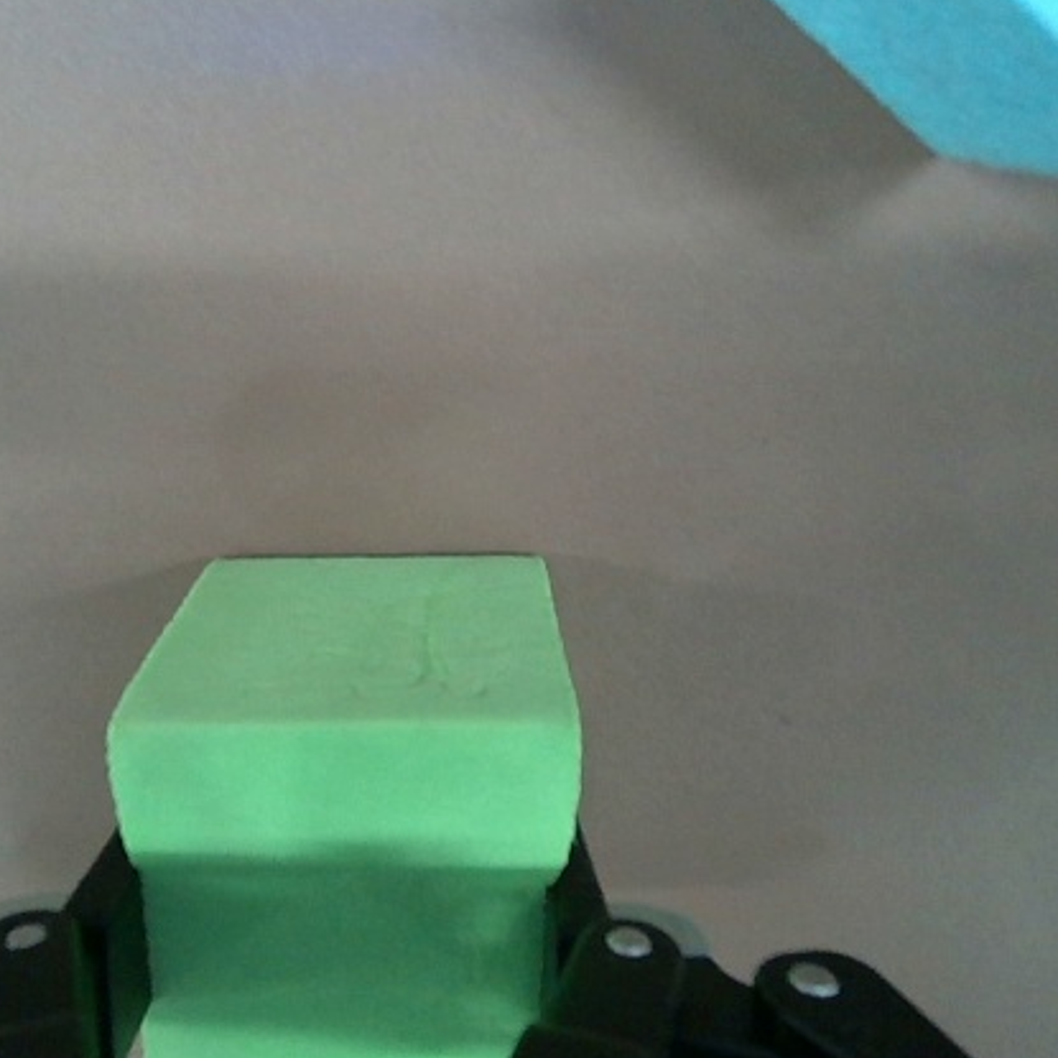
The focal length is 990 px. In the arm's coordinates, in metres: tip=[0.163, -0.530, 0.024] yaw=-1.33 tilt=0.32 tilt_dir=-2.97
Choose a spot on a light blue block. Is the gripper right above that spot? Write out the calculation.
Light blue block: at (1033, 21)
Spot straight below the gripper: (353, 879)
Gap right in the picture ≈ 0.070 m
Gap up in the picture ≈ 0.126 m
Picture right, in the arm's axes = (cos(yaw), sin(yaw)) = (cos(-1.33), sin(-1.33)) = (0.238, -0.971)
Picture up, in the arm's axes = (-sin(yaw), cos(yaw)) = (0.971, 0.238)
Move = gap right · picture right + gap up · picture up = 0.070 · (0.238, -0.971) + 0.126 · (0.971, 0.238) = (0.139, -0.038) m
New position = tip + move = (0.163, -0.530) + (0.139, -0.038) = (0.302, -0.568) m
Distance to move = √(0.139² + (-0.038)²) = 0.144 m
Lined up (within 0.02 m)? 0.144 ≥ 0.02, so no
